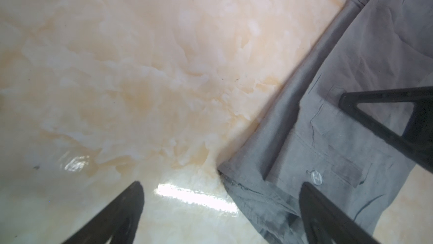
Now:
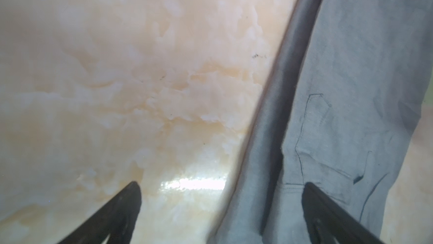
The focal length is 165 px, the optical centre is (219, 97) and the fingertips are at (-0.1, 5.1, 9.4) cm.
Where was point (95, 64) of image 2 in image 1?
[194, 57]
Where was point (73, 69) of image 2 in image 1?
[179, 57]
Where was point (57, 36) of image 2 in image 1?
[174, 29]
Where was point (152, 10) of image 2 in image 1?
[239, 26]
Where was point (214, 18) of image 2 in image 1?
[280, 43]
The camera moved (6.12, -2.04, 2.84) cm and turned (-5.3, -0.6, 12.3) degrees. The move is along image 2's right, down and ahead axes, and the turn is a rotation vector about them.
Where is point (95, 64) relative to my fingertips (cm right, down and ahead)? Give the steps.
Match in image 1: (194, 57)
Lens distortion: small
Without the rotation = (194, 57) rotated by (5.3, 0.6, -12.3) degrees = (185, 47)
Disparity in x = 185 − 95 = 90 px
Pixels from centre = 185 − 219 = -34 px
Depth = (focal length × move right − pixels from centre × move ahead) / disparity = (165 × 6.12 − (-34) × 2.84) / 90 = (1009.8 − (-96.56)) / 90 = 1106.36 / 90 = 12.3 cm
Right of the camera ≈ -9.2 cm
Down from the camera ≈ -2.3 cm
From the fingertips = (right, down, depth) − fingertips = (-9.2, -2.3, 12.3) − (-0.1, 5.1, 9.4) = (-9.1, -7.4, 2.9) cm
If I closed now, would that point be between the fingertips? no
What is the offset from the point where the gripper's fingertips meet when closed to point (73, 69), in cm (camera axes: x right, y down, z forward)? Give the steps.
Match in image 1: (179, 57)
Lens distortion: small
Without the rotation = (179, 57) rotated by (5.3, 0.6, -12.3) degrees = (170, 50)
Disparity in x = 170 − 73 = 97 px
Pixels from centre = 170 − 219 = -49 px
Depth = (focal length × move right − pixels from centre × move ahead) / disparity = (165 × 6.12 − (-49) × 2.84) / 97 = (1009.8 − (-139.16)) / 97 = 1148.96 / 97 = 11.8 cm
Right of the camera = (x − centre x) × depth / focal length = (73 − 219) × 11.8 / 165 = -10.4 cm
Down from the camera = (y − centre y) × depth / focal length = (69 − 97) × 11.8 / 165 = -2.0 cm
From the fingertips = (right, down, depth) − fingertips = (-10.4, -2.0, 11.8) − (-0.1, 5.1, 9.4) = (-10.3, -7.1, 2.4) cm
If I closed now, would that point be between the fingertips? no
